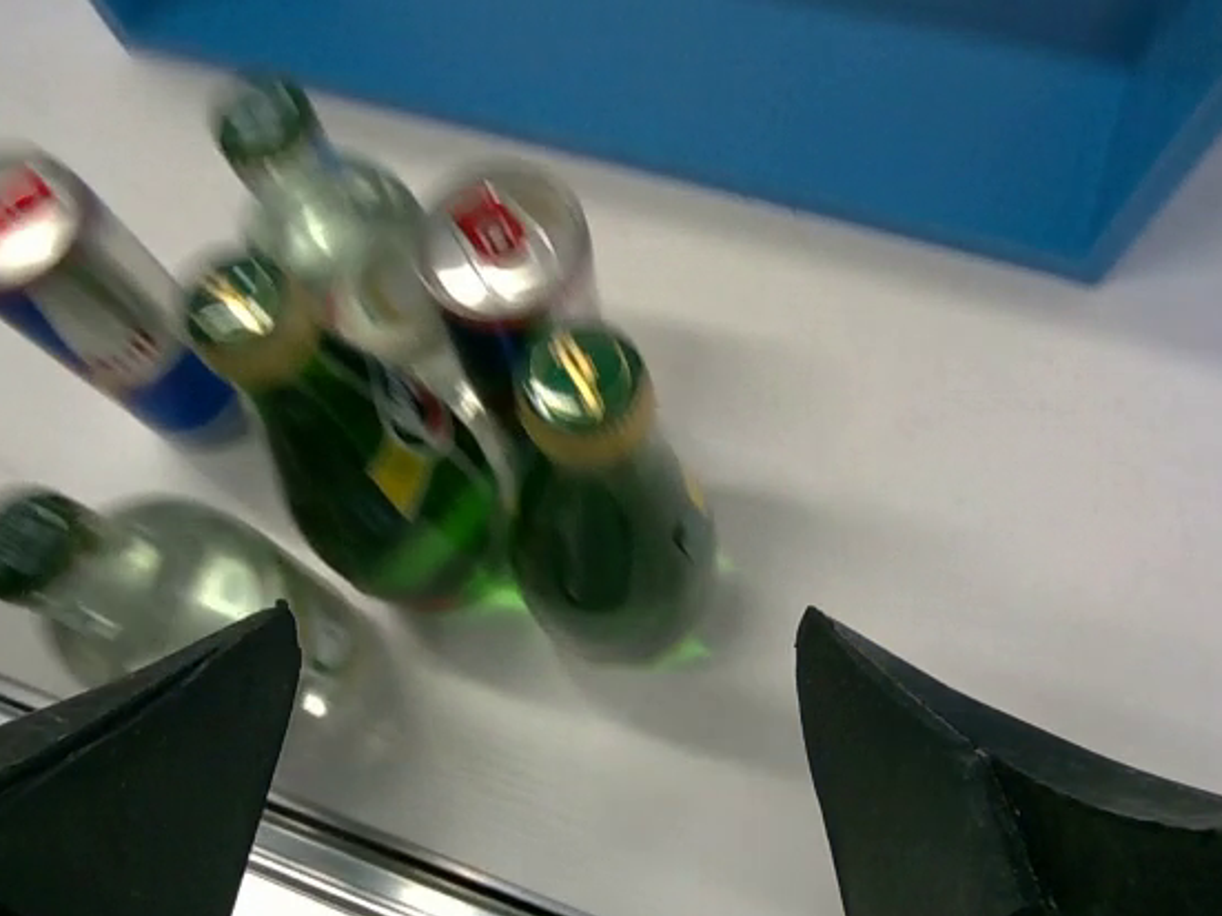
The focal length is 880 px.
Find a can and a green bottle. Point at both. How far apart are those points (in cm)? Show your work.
Can: at (21, 233), depth ≈ 27.2 cm
Green bottle: at (613, 531), depth ≈ 22.4 cm
Difference across the image ≈ 20.7 cm
Depth difference = 27.2 − 22.4 = 4.8 cm
Distance = √(difference across the image² + depth difference²) = √(20.7² + 4.8²) = 21.2 cm
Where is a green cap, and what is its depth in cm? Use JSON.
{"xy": [32, 537], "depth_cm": 20.0}
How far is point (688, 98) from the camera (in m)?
0.412
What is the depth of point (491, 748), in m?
0.339
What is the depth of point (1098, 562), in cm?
33.5
